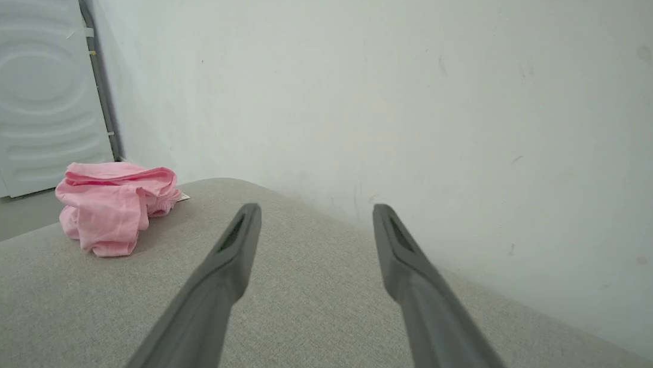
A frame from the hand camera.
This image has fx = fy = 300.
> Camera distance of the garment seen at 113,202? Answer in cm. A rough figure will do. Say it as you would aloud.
Thirty-four centimetres.
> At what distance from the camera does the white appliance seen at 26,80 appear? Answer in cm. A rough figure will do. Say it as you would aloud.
One hundred ten centimetres.
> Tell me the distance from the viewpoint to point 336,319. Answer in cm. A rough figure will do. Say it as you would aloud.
Twenty-seven centimetres.
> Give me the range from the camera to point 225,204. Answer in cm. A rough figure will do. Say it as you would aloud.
Forty-seven centimetres.
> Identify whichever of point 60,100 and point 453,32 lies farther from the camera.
Point 60,100.
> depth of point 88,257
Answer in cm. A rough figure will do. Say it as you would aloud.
Thirty-three centimetres.
